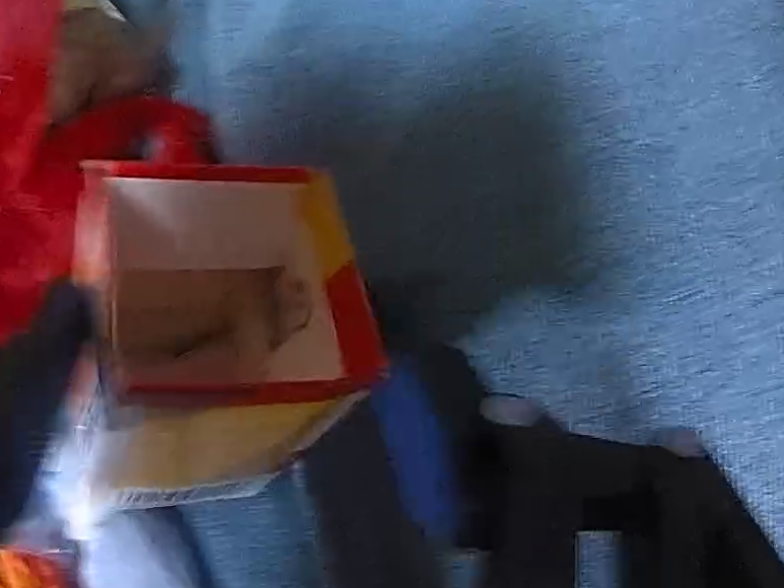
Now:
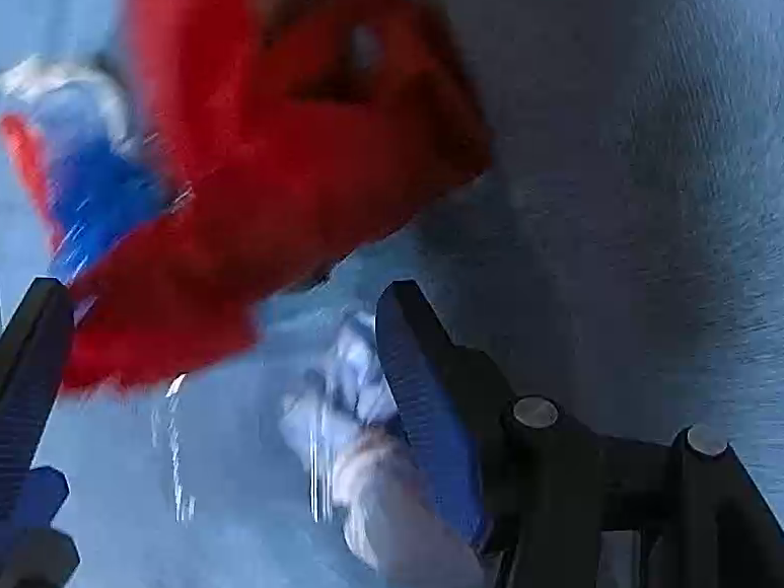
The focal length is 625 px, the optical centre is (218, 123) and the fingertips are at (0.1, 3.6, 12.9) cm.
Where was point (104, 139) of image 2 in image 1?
out of view
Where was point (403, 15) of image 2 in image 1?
[188, 124]
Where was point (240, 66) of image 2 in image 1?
[31, 133]
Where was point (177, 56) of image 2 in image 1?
out of view
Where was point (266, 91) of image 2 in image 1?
[49, 159]
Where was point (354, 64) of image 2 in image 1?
[139, 156]
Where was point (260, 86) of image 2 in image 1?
[44, 153]
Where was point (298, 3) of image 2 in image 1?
[99, 99]
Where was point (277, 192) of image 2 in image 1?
[43, 237]
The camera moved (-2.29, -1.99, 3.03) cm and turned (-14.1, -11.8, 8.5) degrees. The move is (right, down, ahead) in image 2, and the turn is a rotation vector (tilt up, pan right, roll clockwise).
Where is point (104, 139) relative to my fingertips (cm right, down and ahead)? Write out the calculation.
Same point in image 1: out of view, so can't triangulate
Depth ≈ 24.2 cm
Right of the camera = (x − centre x) × depth ÷ focal length = (104 − 218) × 24.2 ÷ 625 = -4.4 cm
Down from the camera = (y − centre y) × depth ÷ focal length = (139 − 123) × 24.2 ÷ 625 = 0.6 cm
Offset = (right, down, depth) − fingertips = (-4.4, 0.6, 24.2) − (0.1, 3.6, 12.9) = (-4.5, -3.0, 11.3) cm
Would the fingertips close on that exact spot? no
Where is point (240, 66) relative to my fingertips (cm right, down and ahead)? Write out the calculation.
Same point in image 1: (31, 133)
Lens distortion: too large to triangulate
Depth ≈ 12.2 cm
Right of the camera = (x − centre x) × depth ÷ focal length = (240 − 218) × 12.2 ÷ 625 = 0.4 cm
Down from the camera = (y − centre y) × depth ÷ focal length = (66 − 123) × 12.2 ÷ 625 = -1.1 cm
Offset = (right, down, depth) − fingertips = (0.4, -1.1, 12.2) − (0.1, 3.6, 12.9) = (0.3, -4.7, -0.7) cm
Would the fingertips close on that exact spot? no
